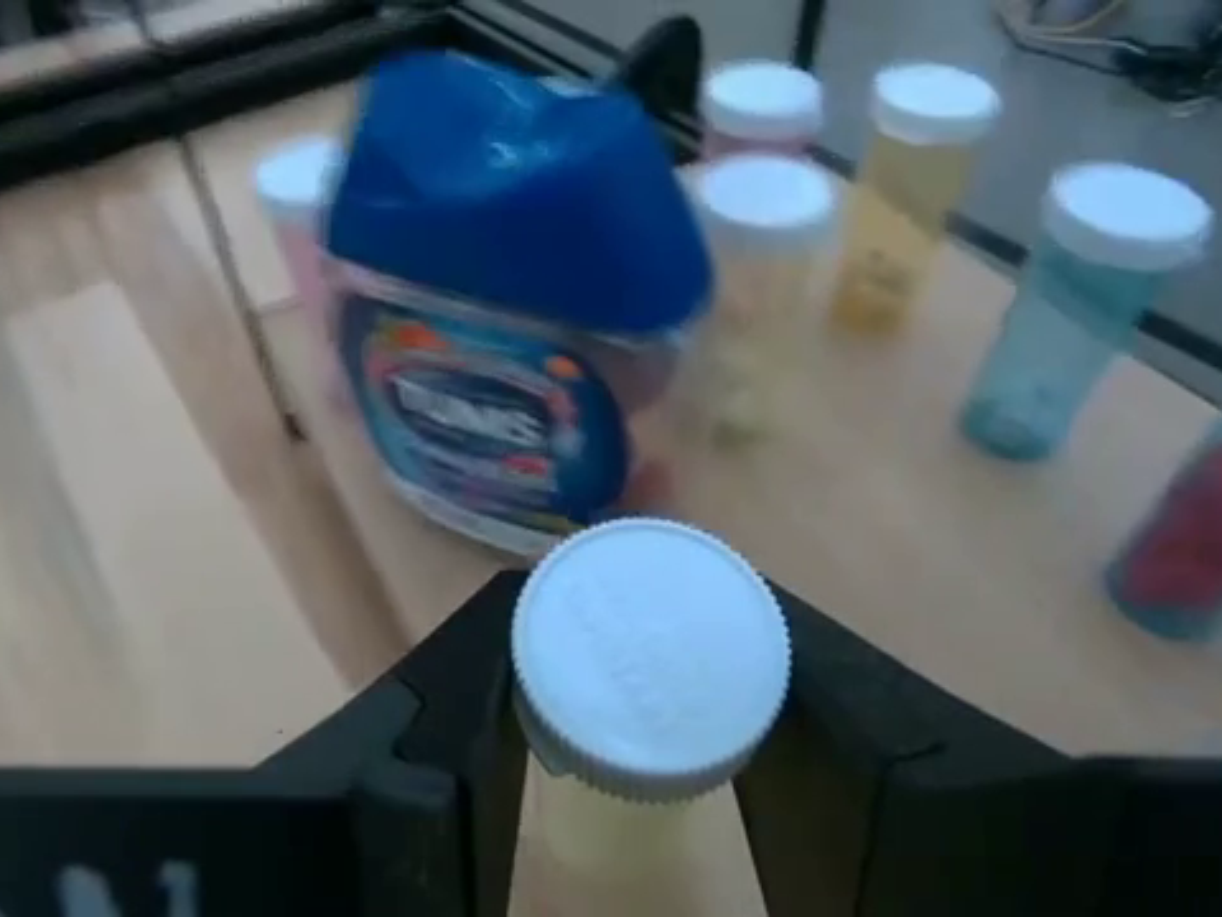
Query: Which is horizontally closer to the right edge of the image, the white cap seen at (647,632) or the yellowish white-capped bottle seen at (938,105)?
Result: the yellowish white-capped bottle
Query: If a crop box centered on the yellowish white-capped bottle seen at (938,105) were slid until it was centered on the white cap seen at (647,632), would it slide right or left?
Result: left
Query: If the two objects were slid sideways until they lined up along the camera's line of sight, which would block the other from view, the yellowish white-capped bottle seen at (938,105) or the white cap seen at (647,632)?
Result: the white cap
